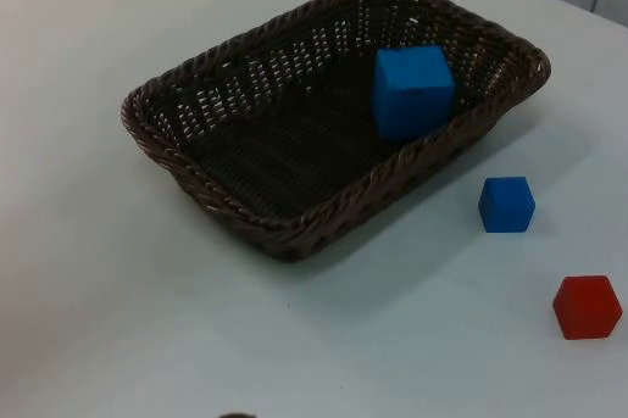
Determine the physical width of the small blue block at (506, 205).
4 centimetres.
